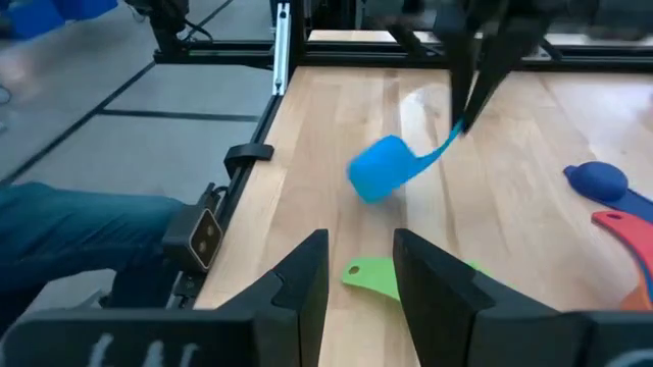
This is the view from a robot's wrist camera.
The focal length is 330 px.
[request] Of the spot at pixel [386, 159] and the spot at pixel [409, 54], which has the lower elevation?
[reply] spot at pixel [409, 54]
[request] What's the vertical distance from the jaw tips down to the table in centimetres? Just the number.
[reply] 17.4
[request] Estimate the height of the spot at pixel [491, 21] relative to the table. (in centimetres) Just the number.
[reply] 18.3
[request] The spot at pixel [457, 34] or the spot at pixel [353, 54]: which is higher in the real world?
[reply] spot at pixel [457, 34]
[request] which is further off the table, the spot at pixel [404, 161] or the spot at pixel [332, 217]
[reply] spot at pixel [404, 161]
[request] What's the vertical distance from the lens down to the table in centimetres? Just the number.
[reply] 26.4
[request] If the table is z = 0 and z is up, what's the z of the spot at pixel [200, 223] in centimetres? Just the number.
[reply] 4.8
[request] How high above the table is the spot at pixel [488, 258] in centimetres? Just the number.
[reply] 0.0
